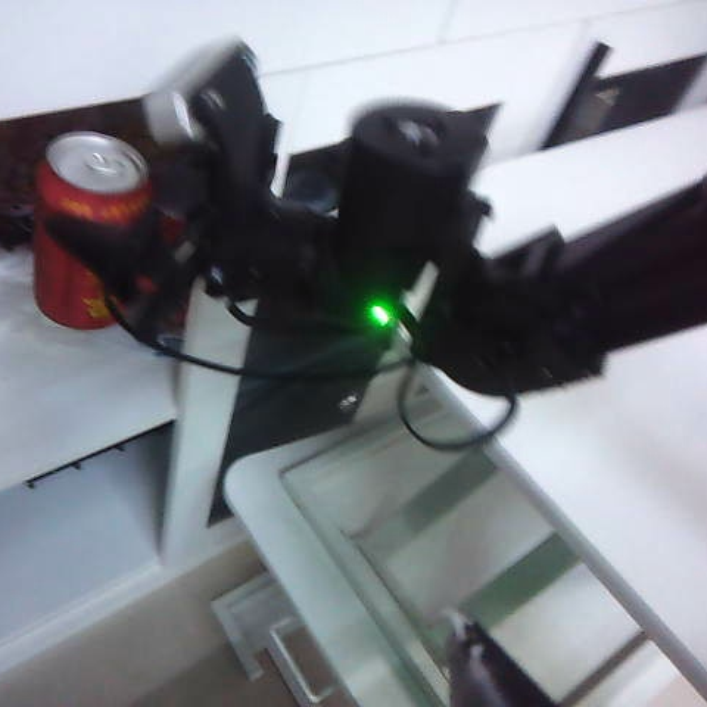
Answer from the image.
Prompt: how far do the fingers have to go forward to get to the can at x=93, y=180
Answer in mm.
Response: 323

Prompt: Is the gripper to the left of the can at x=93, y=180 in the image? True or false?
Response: False

